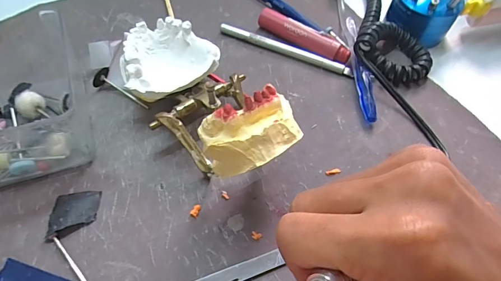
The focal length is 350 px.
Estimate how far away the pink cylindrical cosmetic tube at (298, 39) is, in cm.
31.2
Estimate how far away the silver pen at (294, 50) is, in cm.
31.0
